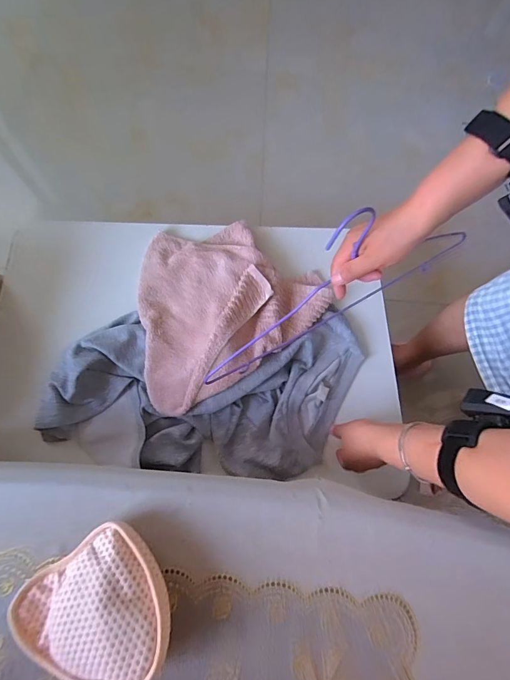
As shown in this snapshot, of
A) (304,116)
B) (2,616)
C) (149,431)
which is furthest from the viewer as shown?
(304,116)

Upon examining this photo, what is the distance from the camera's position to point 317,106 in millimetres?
1431

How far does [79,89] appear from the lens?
1.334 m

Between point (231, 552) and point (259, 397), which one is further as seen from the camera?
point (259, 397)

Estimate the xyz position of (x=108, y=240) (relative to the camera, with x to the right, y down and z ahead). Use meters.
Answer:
(-0.294, -0.199, 0.673)

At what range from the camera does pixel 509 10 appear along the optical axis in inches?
62.06

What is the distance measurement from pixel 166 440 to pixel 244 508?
0.209 meters

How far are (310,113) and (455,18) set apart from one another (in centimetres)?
91.8

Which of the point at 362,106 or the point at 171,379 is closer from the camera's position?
the point at 171,379

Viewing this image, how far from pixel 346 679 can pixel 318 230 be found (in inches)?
24.85

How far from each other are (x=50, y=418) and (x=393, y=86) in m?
1.930

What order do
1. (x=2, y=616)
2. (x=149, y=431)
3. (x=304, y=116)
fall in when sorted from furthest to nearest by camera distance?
(x=304, y=116), (x=149, y=431), (x=2, y=616)

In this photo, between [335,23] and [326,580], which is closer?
[326,580]

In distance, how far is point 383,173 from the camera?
1.557m

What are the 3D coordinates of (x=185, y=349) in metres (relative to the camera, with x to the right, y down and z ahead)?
(-0.117, 0.011, 0.577)

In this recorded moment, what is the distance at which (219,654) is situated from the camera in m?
0.356

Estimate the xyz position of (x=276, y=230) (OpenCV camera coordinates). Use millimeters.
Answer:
(37, -219, 703)

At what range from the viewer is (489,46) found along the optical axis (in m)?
1.643

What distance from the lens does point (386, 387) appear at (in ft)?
2.100

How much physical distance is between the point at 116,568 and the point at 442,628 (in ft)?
1.027

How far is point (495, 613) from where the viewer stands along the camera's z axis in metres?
0.403

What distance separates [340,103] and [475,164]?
4.760 feet

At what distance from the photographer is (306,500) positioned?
39.6 cm
